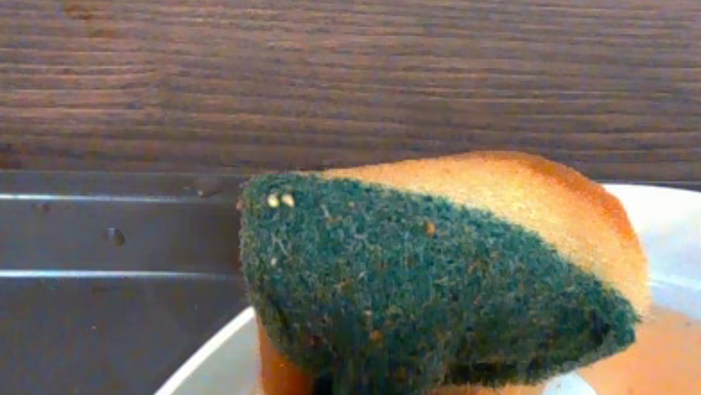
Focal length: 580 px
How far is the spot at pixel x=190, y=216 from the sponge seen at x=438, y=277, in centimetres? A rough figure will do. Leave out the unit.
4

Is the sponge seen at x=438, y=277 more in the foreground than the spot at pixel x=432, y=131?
yes

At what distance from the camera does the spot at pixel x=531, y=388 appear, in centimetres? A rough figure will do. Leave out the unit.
10

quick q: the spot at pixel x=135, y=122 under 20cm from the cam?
yes

